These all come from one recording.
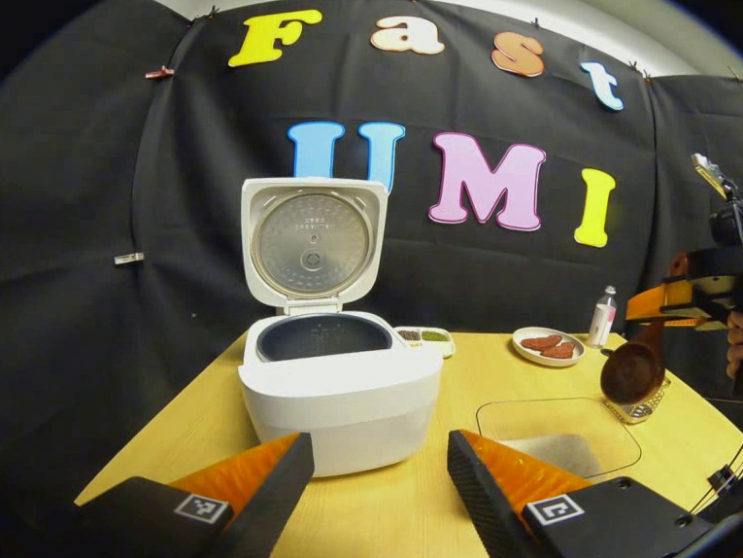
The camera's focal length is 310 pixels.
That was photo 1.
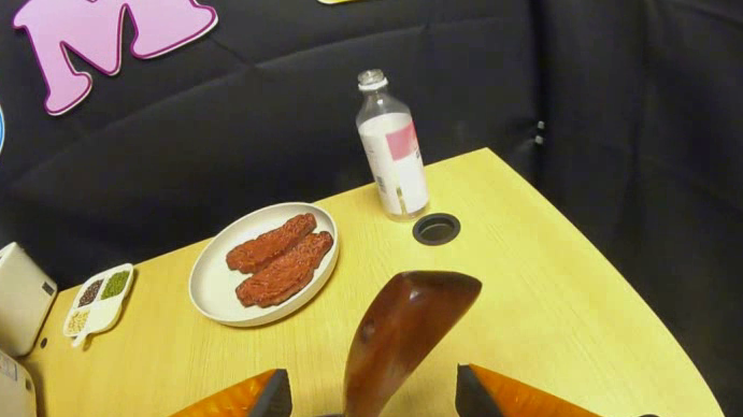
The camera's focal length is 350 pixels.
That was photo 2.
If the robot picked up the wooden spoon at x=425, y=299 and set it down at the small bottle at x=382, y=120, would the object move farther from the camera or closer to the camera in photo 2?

farther

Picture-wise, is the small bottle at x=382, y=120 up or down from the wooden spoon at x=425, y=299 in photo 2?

up

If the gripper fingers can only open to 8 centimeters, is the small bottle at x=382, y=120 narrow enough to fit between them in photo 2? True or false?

true

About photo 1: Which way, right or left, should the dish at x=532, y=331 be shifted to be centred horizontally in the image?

left

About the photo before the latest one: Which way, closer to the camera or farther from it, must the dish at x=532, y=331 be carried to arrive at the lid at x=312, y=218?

closer

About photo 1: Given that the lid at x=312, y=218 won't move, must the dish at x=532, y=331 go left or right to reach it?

left

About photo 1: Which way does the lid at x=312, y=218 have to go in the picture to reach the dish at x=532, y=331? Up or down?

down

